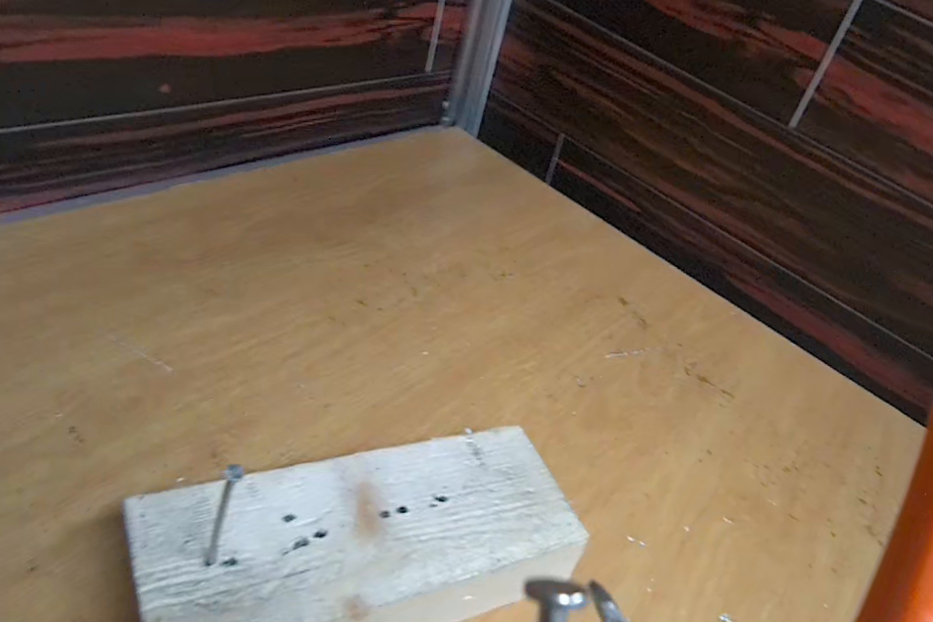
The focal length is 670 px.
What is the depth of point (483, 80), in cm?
76.8
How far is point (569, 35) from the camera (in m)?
0.707
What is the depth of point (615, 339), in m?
0.551
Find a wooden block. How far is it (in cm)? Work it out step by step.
Location: (374, 546)
Edges: (140, 612), (582, 525)
Span in pixels = sqrt((582 - 140)**2 + (612 - 525)**2) = 450 px
Actual span ~ 19.7 cm
Distance = focal length * actual span / span in pixels = 670 * 19.7 / 450 = 29.3 cm
